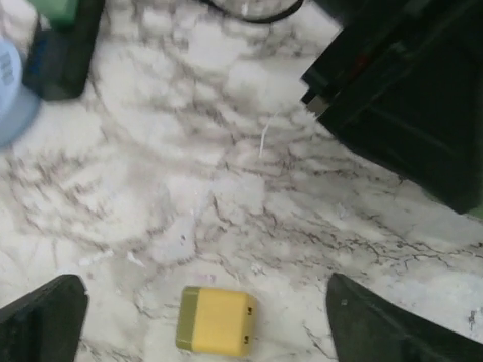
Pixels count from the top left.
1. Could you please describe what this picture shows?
A wrist camera view looks down on a marble-patterned surface with a small yellow block between two dark, blurry gripper fingers, a large black object at the upper right, and part of a blue round item at the left edge.
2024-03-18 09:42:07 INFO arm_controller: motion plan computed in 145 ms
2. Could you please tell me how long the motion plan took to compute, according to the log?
145 ms
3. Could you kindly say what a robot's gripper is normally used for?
Grasping and moving objects
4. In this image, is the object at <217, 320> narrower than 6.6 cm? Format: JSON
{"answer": true}
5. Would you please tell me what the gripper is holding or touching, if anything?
Nothing, as far as can be seen
